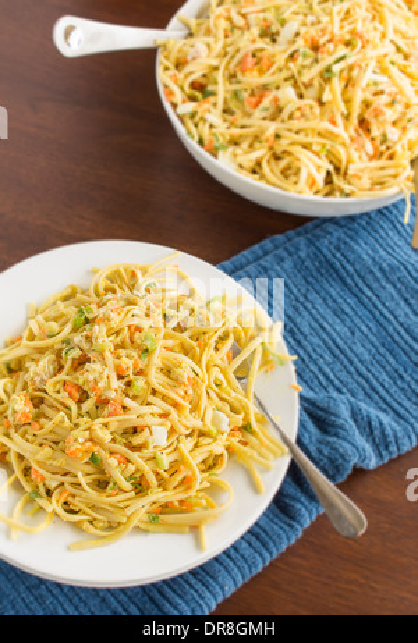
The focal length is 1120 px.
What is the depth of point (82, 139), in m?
1.011
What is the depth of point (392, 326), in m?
0.940
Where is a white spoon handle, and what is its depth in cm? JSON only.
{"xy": [105, 36], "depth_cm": 95.0}
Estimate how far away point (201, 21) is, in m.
0.998
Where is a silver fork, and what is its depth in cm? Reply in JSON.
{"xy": [321, 485], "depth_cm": 77.2}
